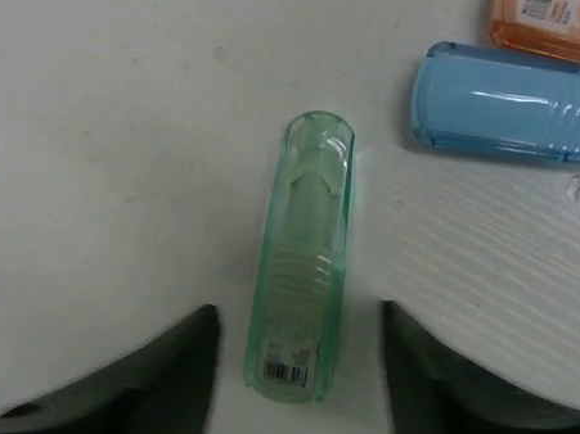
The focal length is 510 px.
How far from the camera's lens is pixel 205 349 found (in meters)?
0.132

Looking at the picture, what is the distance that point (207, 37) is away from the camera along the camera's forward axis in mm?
156

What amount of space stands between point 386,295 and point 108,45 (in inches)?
4.56

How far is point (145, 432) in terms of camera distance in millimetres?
88

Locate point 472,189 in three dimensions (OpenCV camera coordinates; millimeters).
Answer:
(52, -8, 142)

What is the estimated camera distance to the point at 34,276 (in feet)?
0.587

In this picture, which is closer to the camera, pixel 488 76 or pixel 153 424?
pixel 153 424

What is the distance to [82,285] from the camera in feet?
0.573

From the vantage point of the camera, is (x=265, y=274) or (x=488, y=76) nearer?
(x=488, y=76)

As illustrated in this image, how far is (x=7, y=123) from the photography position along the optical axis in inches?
6.92

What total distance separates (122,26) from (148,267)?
0.249 ft

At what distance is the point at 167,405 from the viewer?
0.328 feet

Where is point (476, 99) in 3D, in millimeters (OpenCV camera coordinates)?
(47, -30, 128)

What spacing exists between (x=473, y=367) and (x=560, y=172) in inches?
2.85

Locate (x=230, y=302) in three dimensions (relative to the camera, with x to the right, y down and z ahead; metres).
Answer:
(-0.019, 0.027, 0.162)

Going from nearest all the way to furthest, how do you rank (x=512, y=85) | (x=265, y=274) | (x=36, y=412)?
(x=36, y=412), (x=512, y=85), (x=265, y=274)

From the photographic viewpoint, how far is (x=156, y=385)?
3.67 inches

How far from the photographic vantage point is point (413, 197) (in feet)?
0.479

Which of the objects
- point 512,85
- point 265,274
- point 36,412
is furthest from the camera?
point 265,274

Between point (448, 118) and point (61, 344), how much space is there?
0.148 metres

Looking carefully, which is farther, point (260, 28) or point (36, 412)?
point (260, 28)

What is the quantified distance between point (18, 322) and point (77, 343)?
0.94 inches

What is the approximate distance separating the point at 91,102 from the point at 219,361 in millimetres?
93
